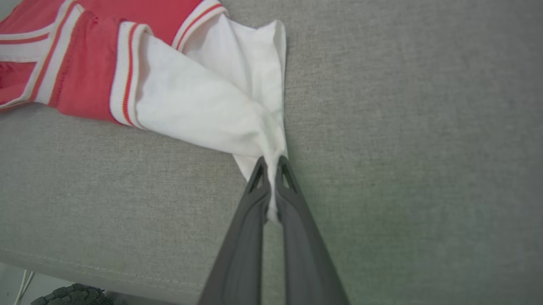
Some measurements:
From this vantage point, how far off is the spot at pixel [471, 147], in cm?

10.9 centimeters

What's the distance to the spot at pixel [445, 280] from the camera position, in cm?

10.4 centimeters

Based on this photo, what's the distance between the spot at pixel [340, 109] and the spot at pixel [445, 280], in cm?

11.0 centimeters

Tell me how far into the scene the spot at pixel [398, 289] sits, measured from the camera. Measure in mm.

109 millimeters

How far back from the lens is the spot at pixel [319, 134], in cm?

12.9 centimeters

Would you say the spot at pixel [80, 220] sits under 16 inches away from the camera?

yes

